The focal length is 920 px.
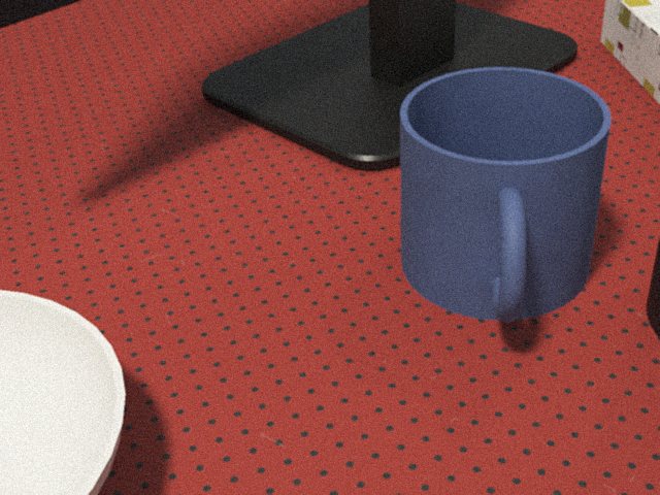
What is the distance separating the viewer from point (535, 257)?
395 millimetres

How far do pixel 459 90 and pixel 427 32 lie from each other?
156 millimetres

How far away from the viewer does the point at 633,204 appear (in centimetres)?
48.4

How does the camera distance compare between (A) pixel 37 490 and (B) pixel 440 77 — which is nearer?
(A) pixel 37 490

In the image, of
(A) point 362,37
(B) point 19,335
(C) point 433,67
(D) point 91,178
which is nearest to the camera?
(B) point 19,335

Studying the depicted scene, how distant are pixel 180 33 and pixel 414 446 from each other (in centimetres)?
44.4

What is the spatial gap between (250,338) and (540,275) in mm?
131

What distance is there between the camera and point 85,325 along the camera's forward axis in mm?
359

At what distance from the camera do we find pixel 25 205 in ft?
1.684

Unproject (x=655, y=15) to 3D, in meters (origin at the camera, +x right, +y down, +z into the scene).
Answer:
(0.206, -0.147, 0.584)

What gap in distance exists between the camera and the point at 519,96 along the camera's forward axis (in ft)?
1.453

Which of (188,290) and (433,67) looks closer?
(188,290)

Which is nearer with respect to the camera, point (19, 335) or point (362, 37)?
point (19, 335)

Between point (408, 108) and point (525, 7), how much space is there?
1.106 ft

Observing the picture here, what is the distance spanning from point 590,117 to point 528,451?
15.6cm

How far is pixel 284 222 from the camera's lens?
1.598 feet

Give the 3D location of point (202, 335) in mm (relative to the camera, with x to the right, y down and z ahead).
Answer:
(-58, 40, 416)

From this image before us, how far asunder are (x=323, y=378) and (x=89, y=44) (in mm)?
408

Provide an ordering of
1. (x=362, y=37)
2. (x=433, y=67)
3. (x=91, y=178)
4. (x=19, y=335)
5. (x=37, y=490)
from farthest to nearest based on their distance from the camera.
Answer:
(x=362, y=37) → (x=433, y=67) → (x=91, y=178) → (x=19, y=335) → (x=37, y=490)

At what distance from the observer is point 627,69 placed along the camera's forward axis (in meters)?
0.610

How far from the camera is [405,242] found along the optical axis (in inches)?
16.94

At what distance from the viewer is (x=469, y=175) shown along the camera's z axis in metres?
0.375

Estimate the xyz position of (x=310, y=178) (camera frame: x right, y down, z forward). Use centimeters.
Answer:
(-1.1, -3.9, 52.1)
